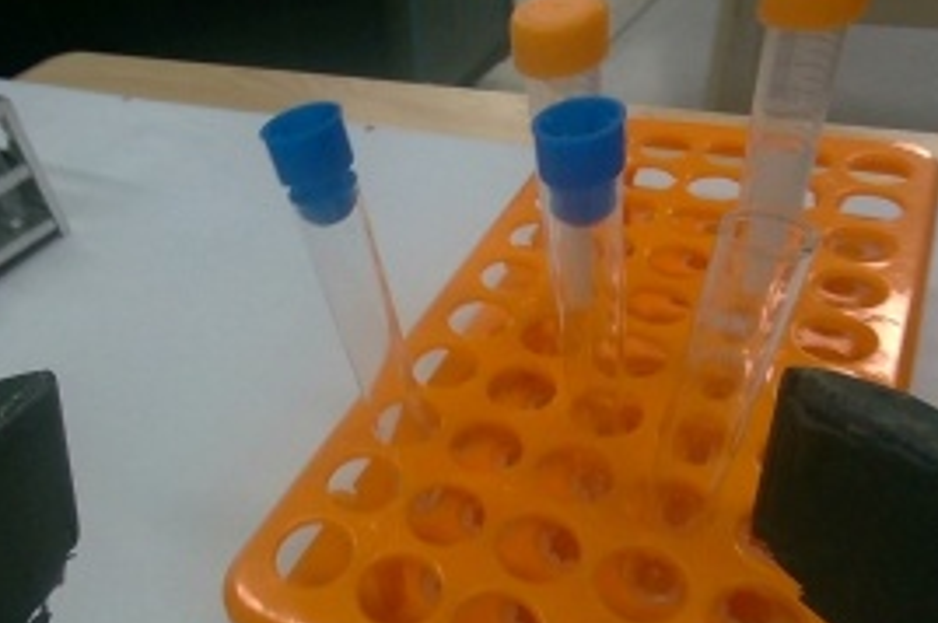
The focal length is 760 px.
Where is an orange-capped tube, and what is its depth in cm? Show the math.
Location: (565, 26)
Opposite edges: (512, 52), (607, 52)
Size in the image = 607 - 512 = 95 px
Real size: about 2.0 cm
Distance = focal length * real size / size in the image = 760 * 2.0 / 95 = 16.0 cm
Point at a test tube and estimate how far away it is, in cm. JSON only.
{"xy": [306, 138], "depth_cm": 14.2}
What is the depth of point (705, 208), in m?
0.243
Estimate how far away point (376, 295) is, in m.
0.171
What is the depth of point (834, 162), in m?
0.252
